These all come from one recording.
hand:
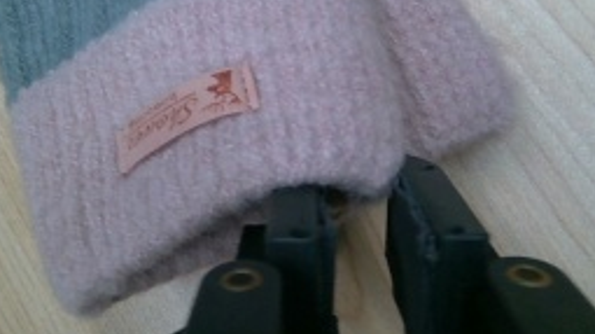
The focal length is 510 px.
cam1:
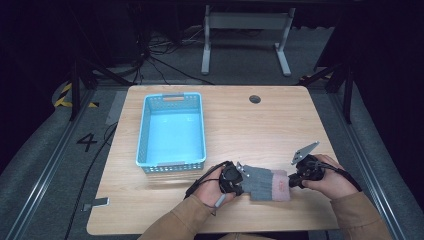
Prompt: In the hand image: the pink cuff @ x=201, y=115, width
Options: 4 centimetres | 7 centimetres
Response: 7 centimetres

